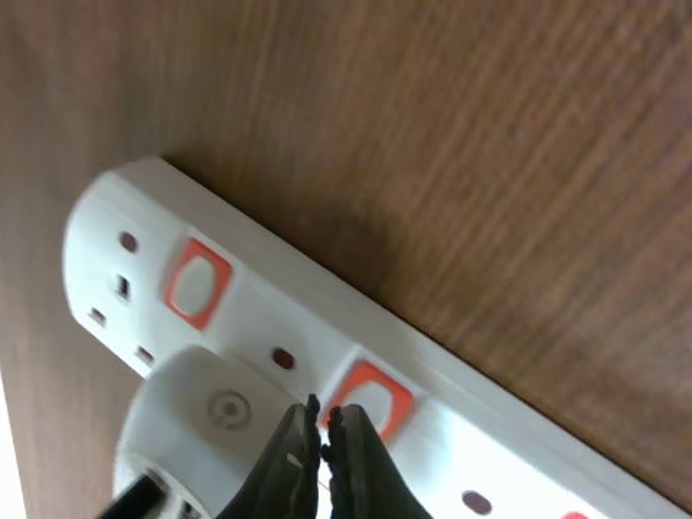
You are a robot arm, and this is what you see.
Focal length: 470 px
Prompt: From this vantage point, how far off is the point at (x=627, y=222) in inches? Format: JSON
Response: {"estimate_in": 3.7}

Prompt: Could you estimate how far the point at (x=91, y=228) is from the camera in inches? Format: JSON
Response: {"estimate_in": 5.2}

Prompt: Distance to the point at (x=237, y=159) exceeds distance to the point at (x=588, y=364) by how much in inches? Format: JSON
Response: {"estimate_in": 0.9}

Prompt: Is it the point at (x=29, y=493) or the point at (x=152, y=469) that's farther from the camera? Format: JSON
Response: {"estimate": "point at (x=29, y=493)"}

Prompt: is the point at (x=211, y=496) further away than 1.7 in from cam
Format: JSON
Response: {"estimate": true}

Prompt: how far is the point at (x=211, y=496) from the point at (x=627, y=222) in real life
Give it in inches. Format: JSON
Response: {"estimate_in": 3.9}

